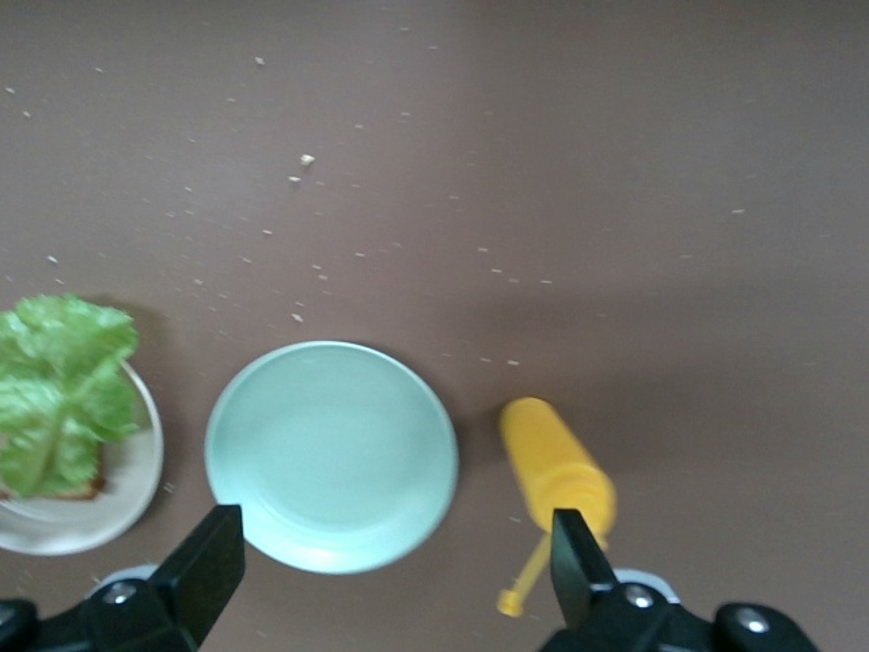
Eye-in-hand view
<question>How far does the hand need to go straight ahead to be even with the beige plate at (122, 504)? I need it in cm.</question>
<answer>25.7 centimeters</answer>
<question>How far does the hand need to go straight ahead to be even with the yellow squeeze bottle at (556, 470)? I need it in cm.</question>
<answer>14.1 centimeters</answer>
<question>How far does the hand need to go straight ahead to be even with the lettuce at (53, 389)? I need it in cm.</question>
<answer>22.1 centimeters</answer>
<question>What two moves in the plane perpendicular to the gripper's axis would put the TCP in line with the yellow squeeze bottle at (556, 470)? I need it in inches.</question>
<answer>3.2 inches right, 1.6 inches down</answer>
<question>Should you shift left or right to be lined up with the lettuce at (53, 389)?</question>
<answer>left</answer>
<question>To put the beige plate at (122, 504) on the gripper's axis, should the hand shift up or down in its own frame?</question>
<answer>down</answer>
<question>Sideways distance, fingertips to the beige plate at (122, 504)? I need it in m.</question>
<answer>0.247 meters left</answer>
